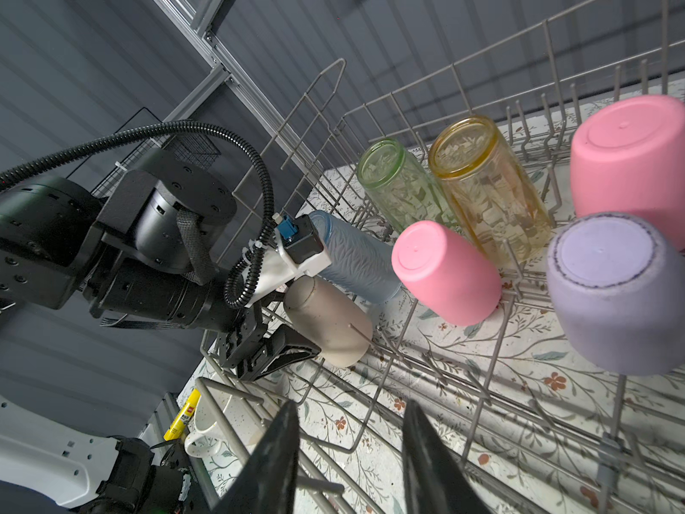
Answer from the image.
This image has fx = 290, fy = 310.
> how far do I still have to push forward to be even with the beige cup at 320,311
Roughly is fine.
8 in
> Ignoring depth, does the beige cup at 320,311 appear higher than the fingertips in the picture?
yes
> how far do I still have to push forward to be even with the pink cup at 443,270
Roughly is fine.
6 in
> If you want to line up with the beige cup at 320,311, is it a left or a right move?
left
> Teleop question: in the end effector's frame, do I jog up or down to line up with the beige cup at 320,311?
down
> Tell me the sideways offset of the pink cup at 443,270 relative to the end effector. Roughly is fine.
right by 3 in
